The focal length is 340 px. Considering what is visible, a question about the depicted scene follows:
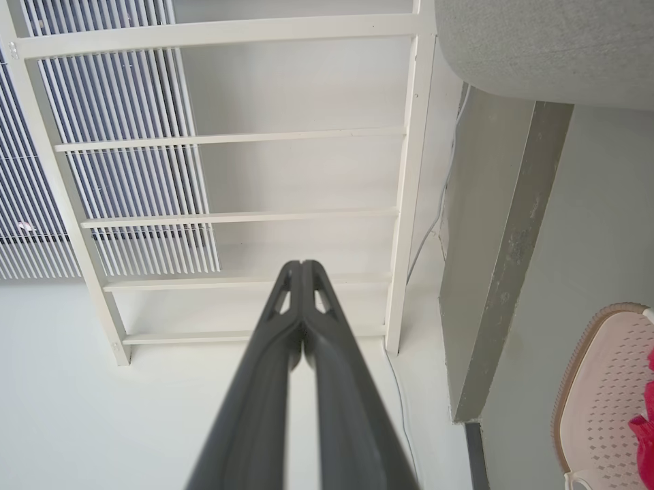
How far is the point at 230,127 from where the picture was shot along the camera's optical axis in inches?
37.14

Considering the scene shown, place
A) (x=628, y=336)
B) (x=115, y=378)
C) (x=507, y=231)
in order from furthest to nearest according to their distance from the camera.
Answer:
1. (x=115, y=378)
2. (x=507, y=231)
3. (x=628, y=336)

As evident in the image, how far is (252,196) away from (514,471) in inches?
39.67

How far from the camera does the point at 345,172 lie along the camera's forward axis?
40.49 inches

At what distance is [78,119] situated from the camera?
730 mm

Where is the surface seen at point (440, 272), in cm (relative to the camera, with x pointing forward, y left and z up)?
(111.2, -36.5, -8.8)

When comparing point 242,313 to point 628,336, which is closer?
point 628,336

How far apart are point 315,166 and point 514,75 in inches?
30.17

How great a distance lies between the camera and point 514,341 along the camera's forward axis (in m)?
0.817

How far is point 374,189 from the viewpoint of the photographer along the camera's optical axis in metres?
1.060

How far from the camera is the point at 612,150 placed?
0.538 m

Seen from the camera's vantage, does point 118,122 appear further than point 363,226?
No

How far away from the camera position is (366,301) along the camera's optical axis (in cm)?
106.9

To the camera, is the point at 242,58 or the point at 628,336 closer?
the point at 628,336

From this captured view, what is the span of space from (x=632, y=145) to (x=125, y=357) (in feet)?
4.118

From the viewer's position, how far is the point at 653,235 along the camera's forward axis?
0.482 m

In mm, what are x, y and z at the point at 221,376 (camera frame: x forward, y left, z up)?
(978, 317, -396)

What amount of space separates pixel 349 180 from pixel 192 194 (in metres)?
0.471

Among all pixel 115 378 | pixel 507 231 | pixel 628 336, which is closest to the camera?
pixel 628 336

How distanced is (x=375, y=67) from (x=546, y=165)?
0.498m

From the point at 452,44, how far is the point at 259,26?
45.0cm

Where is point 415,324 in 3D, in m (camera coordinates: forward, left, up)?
(1.062, -0.273, -0.245)

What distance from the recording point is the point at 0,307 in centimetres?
99.9
